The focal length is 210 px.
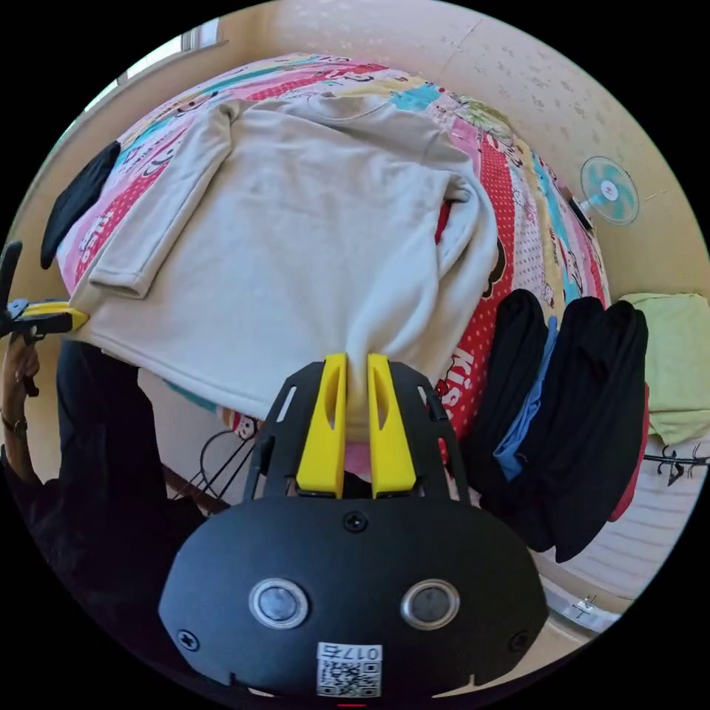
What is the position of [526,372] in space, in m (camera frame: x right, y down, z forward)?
(0.234, 0.015, 0.230)

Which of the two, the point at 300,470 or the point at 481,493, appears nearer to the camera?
the point at 300,470

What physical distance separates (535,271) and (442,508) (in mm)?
542

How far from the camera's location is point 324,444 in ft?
0.233

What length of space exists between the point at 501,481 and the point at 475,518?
0.899 ft

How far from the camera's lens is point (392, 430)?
2.96 inches

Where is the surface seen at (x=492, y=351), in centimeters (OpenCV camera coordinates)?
(21.2, -1.5, 28.5)

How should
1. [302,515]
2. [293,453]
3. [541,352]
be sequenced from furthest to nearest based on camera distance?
1. [541,352]
2. [293,453]
3. [302,515]

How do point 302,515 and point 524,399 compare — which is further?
point 524,399

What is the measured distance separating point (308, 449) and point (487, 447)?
0.259 meters

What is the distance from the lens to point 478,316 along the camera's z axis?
287mm

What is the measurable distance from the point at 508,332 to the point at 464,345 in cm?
7.9

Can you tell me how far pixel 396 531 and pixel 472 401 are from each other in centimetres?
27.6

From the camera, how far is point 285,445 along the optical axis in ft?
0.228

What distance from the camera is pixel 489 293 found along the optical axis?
29.9cm

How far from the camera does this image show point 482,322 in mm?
288

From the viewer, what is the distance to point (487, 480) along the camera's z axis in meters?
0.225

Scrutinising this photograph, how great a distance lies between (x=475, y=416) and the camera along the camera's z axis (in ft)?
0.885

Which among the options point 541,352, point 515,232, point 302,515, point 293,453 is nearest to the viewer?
point 302,515

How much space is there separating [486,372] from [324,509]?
1.034 ft

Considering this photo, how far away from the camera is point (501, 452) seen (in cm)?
21.6

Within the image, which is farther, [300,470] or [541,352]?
[541,352]

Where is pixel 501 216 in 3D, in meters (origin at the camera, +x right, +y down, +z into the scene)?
(0.329, -0.329, 0.335)
